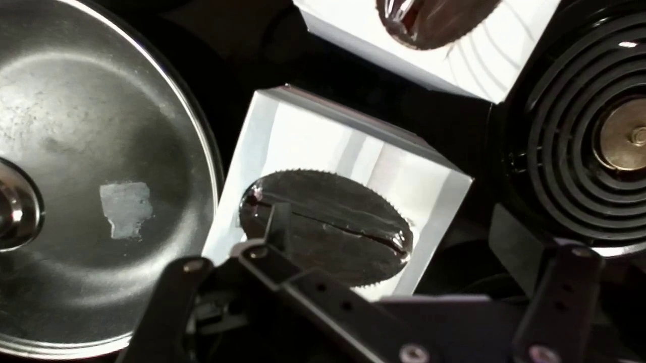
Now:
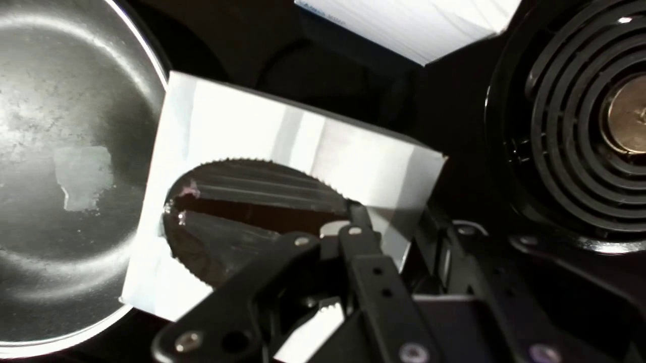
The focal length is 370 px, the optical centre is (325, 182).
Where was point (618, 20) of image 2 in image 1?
[619, 44]
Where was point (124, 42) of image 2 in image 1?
[147, 71]
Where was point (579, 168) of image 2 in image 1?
[570, 183]
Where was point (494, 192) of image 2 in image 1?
[492, 203]
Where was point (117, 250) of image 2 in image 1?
[151, 258]
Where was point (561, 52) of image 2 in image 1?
[560, 78]
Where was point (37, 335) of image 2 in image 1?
[88, 337]
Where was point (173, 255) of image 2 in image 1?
hidden
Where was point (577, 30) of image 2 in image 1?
[575, 57]
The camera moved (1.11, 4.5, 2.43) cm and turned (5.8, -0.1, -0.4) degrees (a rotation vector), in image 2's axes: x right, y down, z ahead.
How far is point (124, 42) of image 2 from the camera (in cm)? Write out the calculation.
Same point in image 1: (147, 71)
Lens distortion: small
Without the rotation = (147, 71) rotated by (-5.8, 0.1, 0.4) degrees = (153, 110)
Parallax in y = 110 - 42 = 68 px
Pixels from centre = 110 - 182 = -72 px
Depth = (focal length * move down - pixels from centre * move ahead) / parallax = (370 * 4.5 - (-72) * 2.43) / 68 = (1665 - (-174.96)) / 68 = 1839.96 / 68 = 27.1 cm
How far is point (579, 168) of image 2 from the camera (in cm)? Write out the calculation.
Same point in image 1: (570, 183)
Lens distortion: small
Without the rotation = (570, 183) rotated by (-5.8, 0.1, 0.4) degrees = (572, 222)
Parallax in y = 222 - 168 = 54 px
Pixels from centre = 222 - 182 = 40 px
Depth = (focal length * move down - pixels from centre * move ahead) / parallax = (370 * 4.5 - 40 * 2.43) / 54 = (1665 - 97.2) / 54 = 1567.8 / 54 = 29.0 cm
